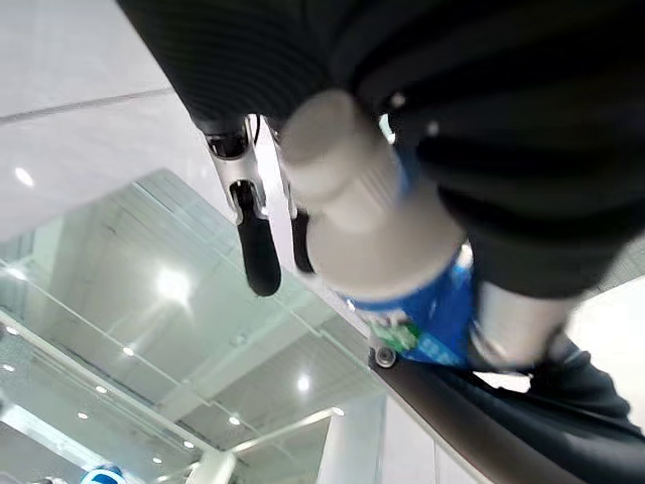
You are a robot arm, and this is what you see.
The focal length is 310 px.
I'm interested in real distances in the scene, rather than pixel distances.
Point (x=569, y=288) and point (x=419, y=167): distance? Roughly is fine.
46 millimetres.
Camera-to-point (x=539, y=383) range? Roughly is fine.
127 millimetres.
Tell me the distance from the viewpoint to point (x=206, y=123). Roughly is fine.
88 millimetres.
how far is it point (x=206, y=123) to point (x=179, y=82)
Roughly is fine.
15 millimetres.
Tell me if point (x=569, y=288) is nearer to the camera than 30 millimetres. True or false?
False.
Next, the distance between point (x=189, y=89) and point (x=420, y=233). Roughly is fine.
66 millimetres.
